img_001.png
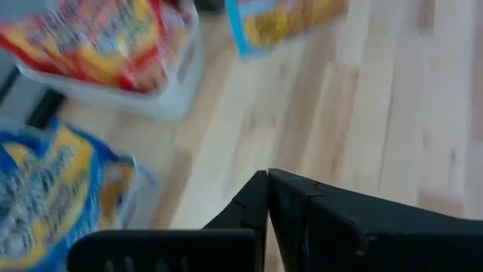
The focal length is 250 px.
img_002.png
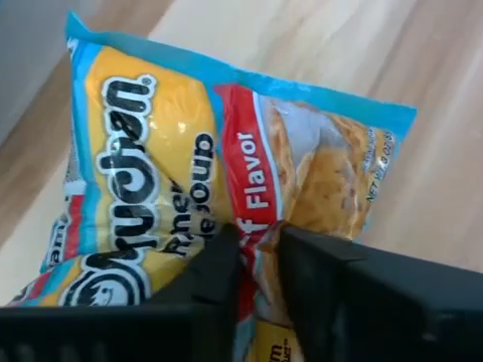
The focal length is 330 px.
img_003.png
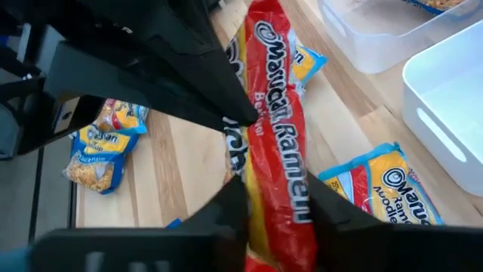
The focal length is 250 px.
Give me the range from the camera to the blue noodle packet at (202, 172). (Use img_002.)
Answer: Depth: 8.9 cm.
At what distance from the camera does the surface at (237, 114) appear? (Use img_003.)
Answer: About 10.7 cm from the camera.
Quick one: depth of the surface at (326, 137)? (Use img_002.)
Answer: It's about 9.4 cm away.
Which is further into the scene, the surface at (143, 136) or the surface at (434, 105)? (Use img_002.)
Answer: That's the surface at (434, 105).
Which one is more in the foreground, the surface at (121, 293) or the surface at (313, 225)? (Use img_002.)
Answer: Looks like the surface at (121, 293).
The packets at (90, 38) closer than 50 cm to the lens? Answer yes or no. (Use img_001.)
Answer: Yes.
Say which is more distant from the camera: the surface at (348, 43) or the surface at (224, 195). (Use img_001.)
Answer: The surface at (348, 43) is the more distant one.
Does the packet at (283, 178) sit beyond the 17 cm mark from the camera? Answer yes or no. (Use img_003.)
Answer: No.
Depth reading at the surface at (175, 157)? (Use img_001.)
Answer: I'd say 31.8 cm.
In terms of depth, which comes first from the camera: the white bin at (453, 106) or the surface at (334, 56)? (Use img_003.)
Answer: That's the white bin at (453, 106).
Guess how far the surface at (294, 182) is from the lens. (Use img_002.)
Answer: Estimated at 8.9 cm.
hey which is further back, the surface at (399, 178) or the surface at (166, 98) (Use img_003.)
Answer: That would be the surface at (399, 178).
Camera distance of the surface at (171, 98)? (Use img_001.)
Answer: The surface at (171, 98) sits about 29.4 cm away.
